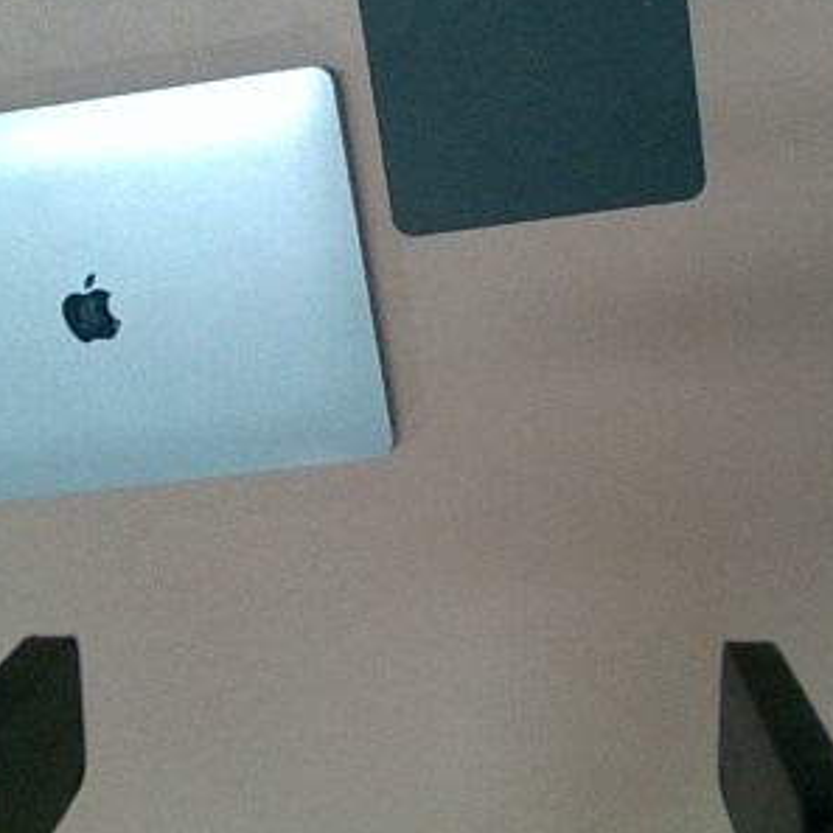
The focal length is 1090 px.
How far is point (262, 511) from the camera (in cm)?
61.8
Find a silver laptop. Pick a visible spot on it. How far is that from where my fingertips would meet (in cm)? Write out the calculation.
Where the fingertips would meet: at (400, 697), depth ~ 16.4 cm
Silver laptop: at (82, 295), depth ~ 58.5 cm
Forward = object depth - fingertip depth = 58.5 - 16.4 = 42.1 cm
Right of the fingertips ~ -19.8 cm
Down from the fingertips ~ -5.7 cm
Distance = sqrt(forward**2 + right**2 + down**2) = sqrt(42.1**2 + (-19.8)**2 + (-5.7)**2) = 46.9 cm
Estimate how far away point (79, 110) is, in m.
0.563
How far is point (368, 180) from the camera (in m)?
0.572
